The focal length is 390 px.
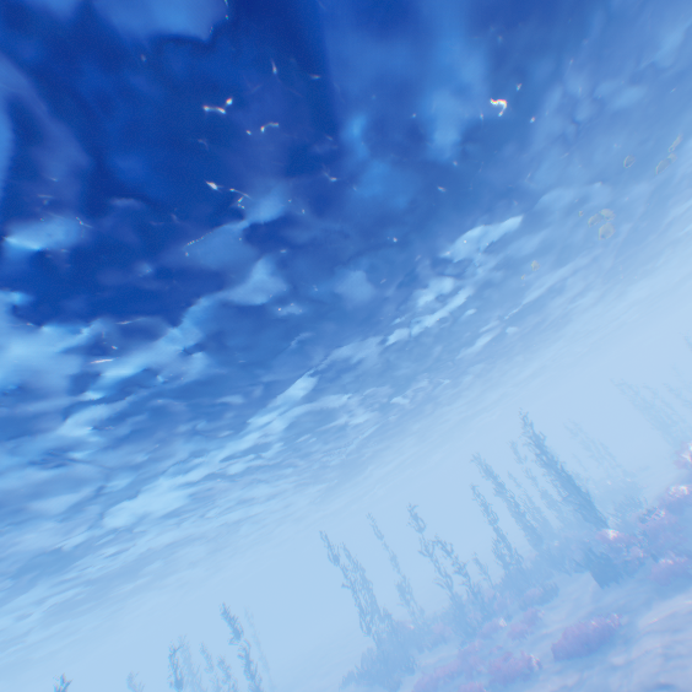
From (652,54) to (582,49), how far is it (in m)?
2.81

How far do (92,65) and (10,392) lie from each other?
7.06 m

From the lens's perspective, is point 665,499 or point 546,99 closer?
point 546,99

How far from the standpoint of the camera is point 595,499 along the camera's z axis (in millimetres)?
30729

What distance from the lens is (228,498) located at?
24.0 metres

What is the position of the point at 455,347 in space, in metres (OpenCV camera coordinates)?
(5.96, 0.11, 21.16)

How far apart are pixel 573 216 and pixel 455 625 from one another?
76.6ft

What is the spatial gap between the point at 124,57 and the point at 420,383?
20765 millimetres

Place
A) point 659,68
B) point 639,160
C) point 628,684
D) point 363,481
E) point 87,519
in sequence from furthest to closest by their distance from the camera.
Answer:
point 363,481
point 87,519
point 639,160
point 628,684
point 659,68

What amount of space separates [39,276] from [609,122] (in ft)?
46.6

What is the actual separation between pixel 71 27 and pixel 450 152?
7.14 metres

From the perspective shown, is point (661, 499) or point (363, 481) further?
point (363, 481)

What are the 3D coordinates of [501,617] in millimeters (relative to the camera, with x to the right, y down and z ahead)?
(7966, 13925, 19870)

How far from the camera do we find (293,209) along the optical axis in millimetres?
8152

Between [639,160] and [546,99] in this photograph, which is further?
[639,160]

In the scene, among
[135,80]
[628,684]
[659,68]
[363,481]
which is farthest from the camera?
[363,481]

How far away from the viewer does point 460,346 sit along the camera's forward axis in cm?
2140

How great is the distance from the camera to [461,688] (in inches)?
599

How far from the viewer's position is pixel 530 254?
15813mm

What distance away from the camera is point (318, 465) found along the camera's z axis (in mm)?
28290

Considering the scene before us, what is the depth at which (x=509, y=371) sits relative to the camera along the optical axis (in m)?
34.1

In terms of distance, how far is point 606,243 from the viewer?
19130 millimetres

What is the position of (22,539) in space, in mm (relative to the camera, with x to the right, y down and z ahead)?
(-12048, 7215, 14742)
